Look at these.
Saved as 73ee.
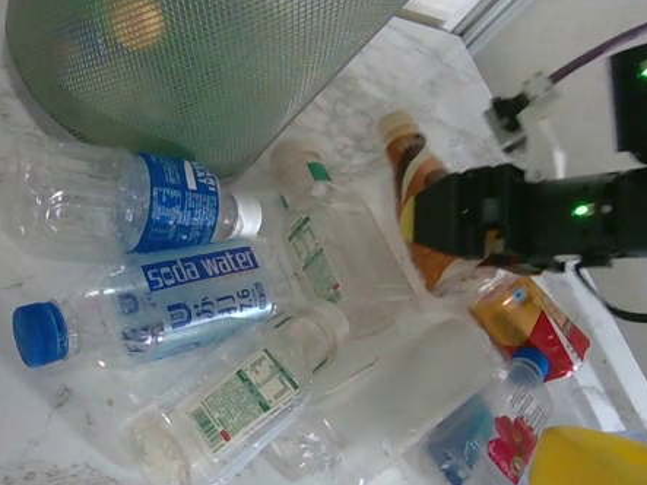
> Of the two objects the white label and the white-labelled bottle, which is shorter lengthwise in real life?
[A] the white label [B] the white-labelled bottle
A
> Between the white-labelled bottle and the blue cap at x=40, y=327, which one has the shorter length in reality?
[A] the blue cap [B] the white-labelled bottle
A
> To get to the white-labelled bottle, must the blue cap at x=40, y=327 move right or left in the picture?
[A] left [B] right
B
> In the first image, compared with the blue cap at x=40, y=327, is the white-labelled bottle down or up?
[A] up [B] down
B
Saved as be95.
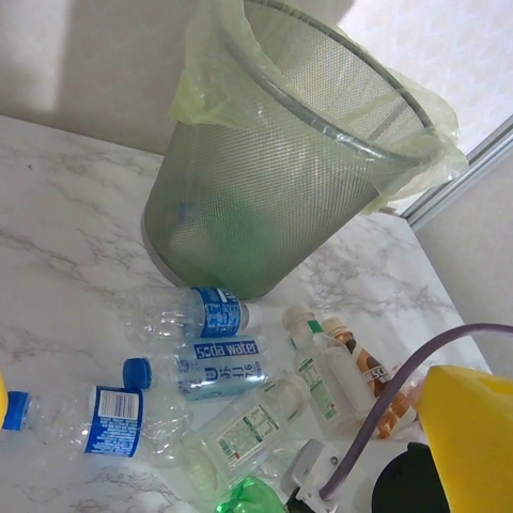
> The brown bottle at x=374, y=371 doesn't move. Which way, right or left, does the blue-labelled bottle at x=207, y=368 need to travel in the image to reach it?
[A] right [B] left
A
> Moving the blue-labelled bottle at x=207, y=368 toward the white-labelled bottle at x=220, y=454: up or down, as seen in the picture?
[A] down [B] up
A
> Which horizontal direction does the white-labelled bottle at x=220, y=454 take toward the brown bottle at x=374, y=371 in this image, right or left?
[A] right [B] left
A
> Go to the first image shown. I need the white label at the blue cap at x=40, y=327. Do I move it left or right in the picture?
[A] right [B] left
B
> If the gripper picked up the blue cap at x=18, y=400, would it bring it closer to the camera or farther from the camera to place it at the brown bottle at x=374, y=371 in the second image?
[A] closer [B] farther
B
